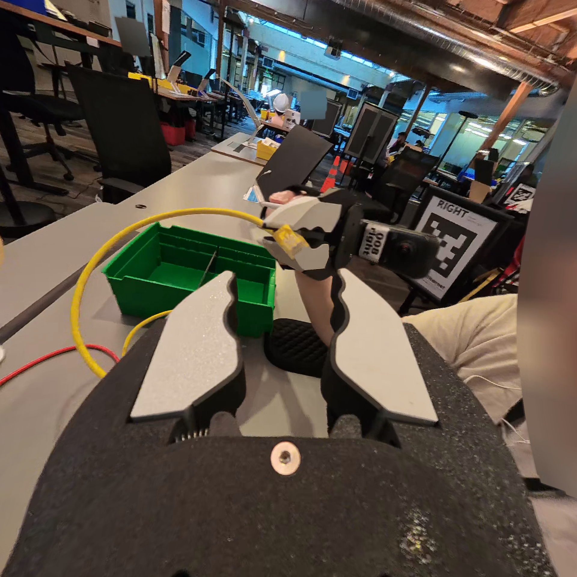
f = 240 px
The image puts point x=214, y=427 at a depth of 5.7cm.
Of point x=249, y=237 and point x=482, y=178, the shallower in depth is point x=249, y=237.
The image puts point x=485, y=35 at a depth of 419.6cm.
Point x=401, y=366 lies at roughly 7.4cm from the camera.
